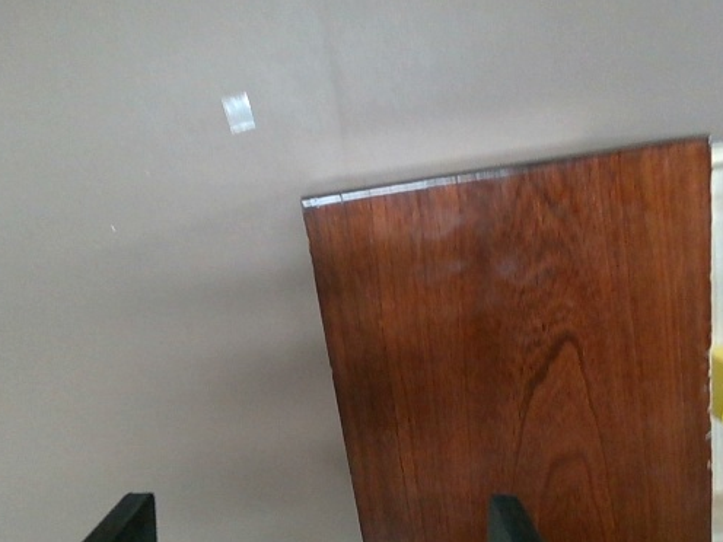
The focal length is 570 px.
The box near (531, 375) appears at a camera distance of 0.374 meters.
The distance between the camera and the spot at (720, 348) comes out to 0.466 meters.
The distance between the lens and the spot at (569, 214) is 0.353 meters.
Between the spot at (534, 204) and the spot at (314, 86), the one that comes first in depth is the spot at (534, 204).
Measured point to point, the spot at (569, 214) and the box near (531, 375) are 0.107 meters apart.
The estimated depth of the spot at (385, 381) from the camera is 0.370 meters.
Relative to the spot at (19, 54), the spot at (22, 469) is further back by 0.080 meters.
